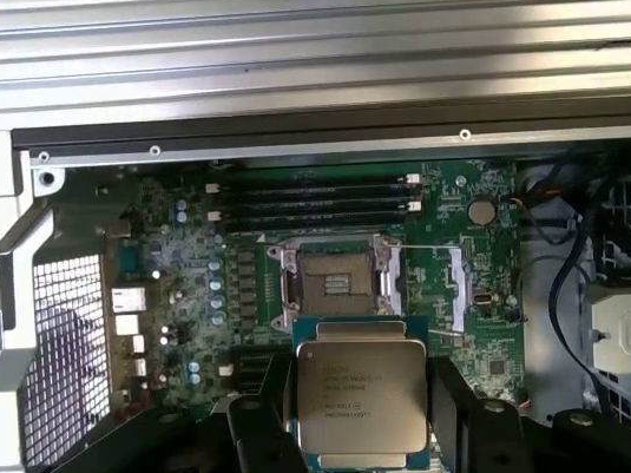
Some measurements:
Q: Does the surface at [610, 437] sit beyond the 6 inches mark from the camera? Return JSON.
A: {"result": false}
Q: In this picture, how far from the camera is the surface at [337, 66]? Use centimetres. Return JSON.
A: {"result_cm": 37.6}
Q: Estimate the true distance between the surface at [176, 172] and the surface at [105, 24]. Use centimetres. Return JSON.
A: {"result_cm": 14.5}
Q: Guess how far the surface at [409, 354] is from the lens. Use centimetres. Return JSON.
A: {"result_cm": 13.8}
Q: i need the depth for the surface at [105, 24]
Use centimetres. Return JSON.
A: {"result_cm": 37.9}
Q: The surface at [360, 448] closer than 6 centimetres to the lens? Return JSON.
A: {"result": false}
